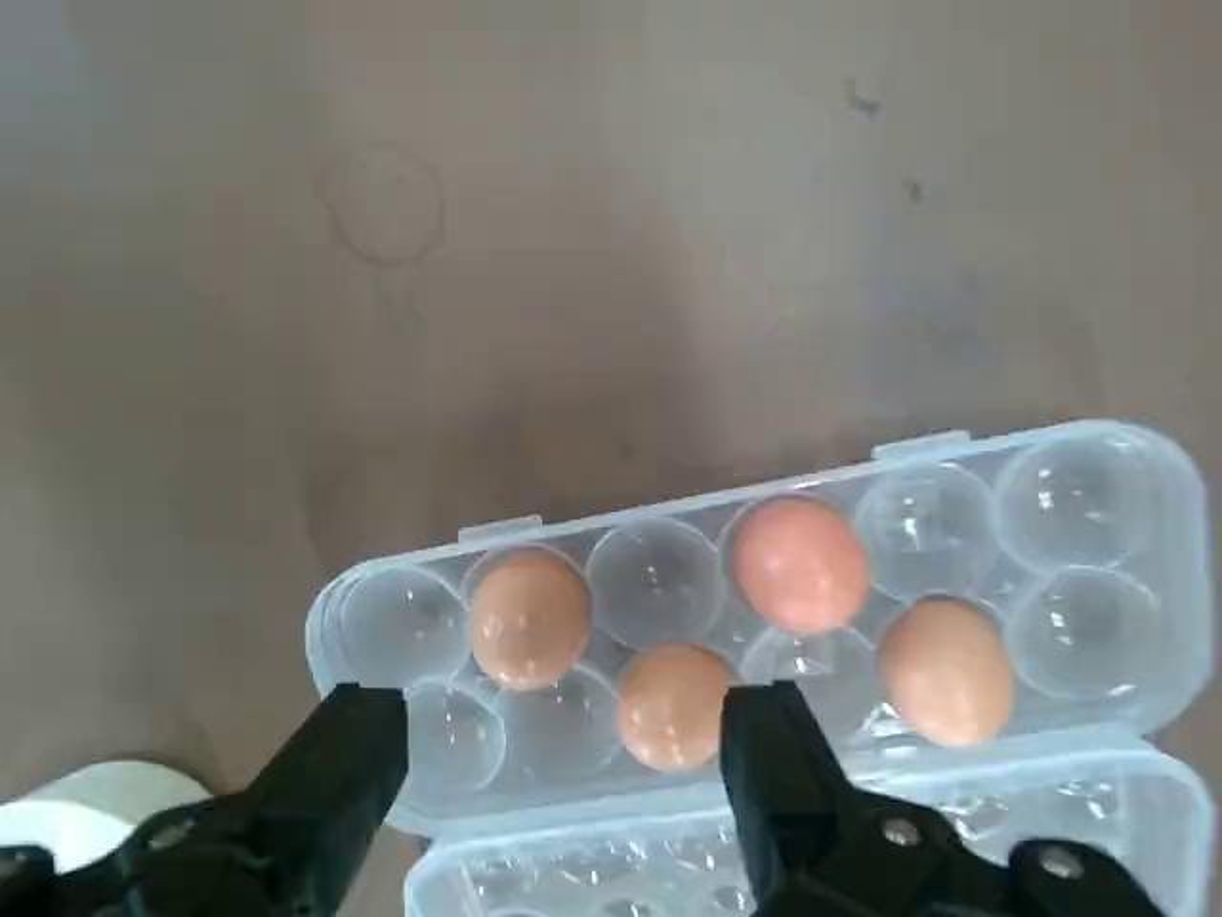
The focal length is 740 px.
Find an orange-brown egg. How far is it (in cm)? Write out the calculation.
Pixel: (799, 558)
Edge pixels: (750, 514), (851, 616)
Span in the image = √((851 - 750)² + (616 - 514)²) = 144 px
Actual span ≈ 4.6 cm
Depth = focal length · actual span / span in the image = 740 · 4.6 / 144 = 23.6 cm
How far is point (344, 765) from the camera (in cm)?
10.7
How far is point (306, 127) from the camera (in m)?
0.266
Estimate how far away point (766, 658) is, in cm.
27.2
